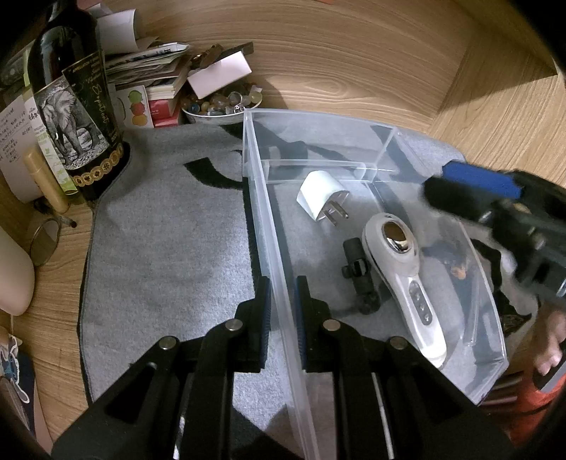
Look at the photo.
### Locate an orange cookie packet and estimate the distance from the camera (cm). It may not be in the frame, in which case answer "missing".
missing

